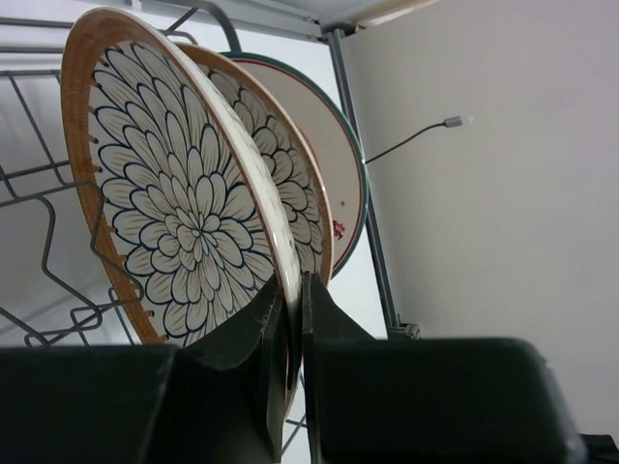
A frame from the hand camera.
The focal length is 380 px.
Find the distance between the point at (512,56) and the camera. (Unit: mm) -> 736
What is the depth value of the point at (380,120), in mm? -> 895
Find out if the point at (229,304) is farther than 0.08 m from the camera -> yes
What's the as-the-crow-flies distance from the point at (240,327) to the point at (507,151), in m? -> 0.847
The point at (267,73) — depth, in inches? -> 10.4
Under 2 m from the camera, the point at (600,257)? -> yes
